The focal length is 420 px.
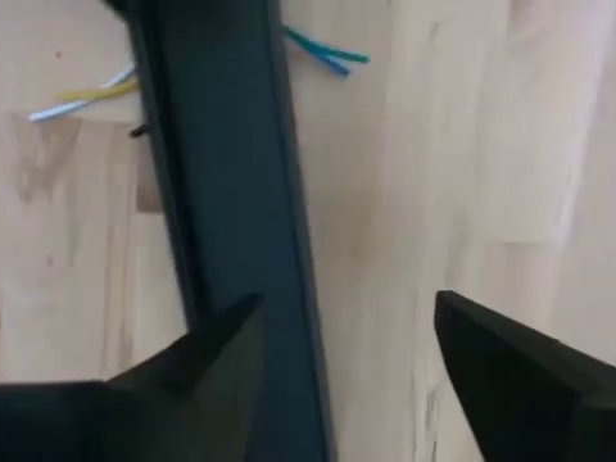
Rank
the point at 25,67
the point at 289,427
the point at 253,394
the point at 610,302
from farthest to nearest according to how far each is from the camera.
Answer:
the point at 610,302, the point at 289,427, the point at 25,67, the point at 253,394

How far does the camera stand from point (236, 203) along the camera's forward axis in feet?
0.478

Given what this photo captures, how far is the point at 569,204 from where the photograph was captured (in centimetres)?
17.1

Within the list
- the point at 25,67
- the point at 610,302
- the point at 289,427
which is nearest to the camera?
the point at 25,67

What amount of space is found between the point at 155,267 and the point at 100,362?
4.3cm

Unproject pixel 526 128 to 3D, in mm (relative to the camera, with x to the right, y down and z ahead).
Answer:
(87, -40, 163)

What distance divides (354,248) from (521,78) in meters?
0.092

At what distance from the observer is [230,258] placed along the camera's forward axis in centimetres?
14.9

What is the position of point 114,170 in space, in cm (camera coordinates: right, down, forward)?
(-6.8, -2.1, 14.5)

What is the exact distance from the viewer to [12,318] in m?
0.151

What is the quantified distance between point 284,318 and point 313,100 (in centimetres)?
8.0

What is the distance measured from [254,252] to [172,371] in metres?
0.087

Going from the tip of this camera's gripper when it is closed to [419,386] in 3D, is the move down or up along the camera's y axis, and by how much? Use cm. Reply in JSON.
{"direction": "down", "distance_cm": 4.7}

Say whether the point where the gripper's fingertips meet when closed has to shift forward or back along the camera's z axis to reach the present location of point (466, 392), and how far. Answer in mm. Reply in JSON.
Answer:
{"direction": "back", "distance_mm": 22}

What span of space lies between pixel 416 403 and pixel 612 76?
15.7 centimetres

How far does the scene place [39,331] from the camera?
0.153 meters

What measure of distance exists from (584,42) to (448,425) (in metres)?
0.167

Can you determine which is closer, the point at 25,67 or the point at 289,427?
the point at 25,67

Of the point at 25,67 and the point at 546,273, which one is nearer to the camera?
the point at 25,67

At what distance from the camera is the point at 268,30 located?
0.137m

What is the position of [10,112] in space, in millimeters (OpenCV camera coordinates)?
(-99, -40, 138)

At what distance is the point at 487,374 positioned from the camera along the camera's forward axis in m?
0.079

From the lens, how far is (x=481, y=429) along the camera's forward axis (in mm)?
82

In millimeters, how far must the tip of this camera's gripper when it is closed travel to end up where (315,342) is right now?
54

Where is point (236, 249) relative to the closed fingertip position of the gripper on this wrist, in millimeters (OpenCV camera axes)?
(-37, -13, 39)

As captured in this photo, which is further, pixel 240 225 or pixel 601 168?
pixel 601 168

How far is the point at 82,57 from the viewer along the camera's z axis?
0.451 feet
